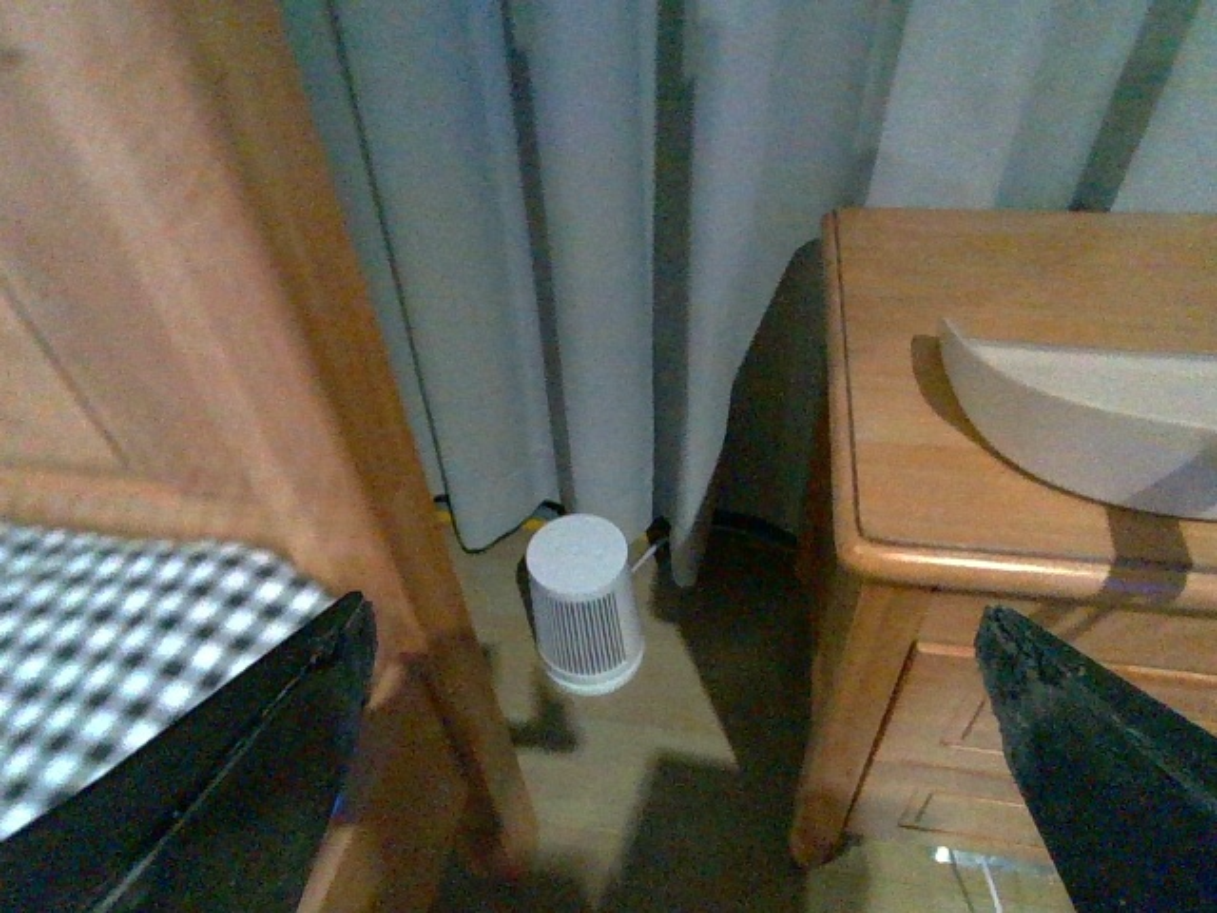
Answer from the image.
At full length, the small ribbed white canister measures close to 21.6 centimeters.
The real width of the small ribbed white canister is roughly 11.1 centimeters.
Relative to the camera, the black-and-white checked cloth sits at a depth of 38.2 centimeters.
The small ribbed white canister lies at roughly 79.2 centimeters from the camera.
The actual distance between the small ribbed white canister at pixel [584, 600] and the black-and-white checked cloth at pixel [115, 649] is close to 47.0 centimeters.
